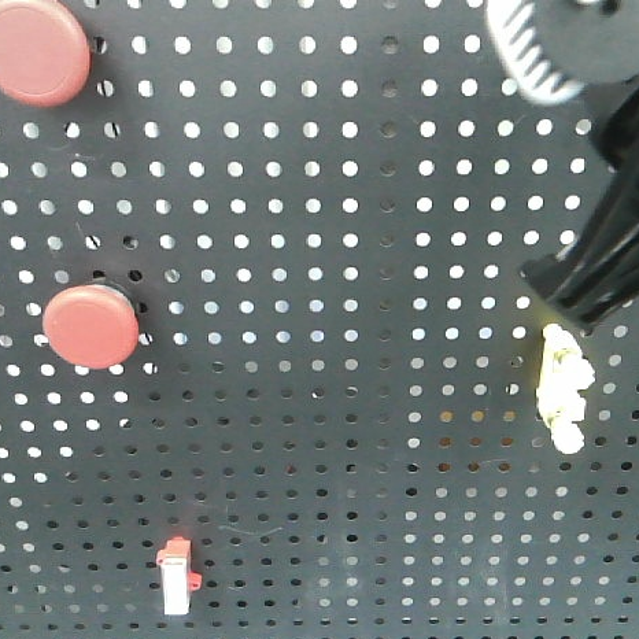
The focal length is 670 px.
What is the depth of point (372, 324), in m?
0.31
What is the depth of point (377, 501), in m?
0.36
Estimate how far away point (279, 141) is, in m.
0.28
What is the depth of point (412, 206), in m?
0.29
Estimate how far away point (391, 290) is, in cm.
30.6
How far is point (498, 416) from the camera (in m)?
0.34
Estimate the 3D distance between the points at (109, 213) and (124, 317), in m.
0.04
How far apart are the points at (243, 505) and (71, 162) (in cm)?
19.0
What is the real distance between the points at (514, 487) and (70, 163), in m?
0.26
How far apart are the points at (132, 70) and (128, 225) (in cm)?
6.3
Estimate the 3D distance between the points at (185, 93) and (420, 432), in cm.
19.1
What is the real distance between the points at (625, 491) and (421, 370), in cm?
13.5
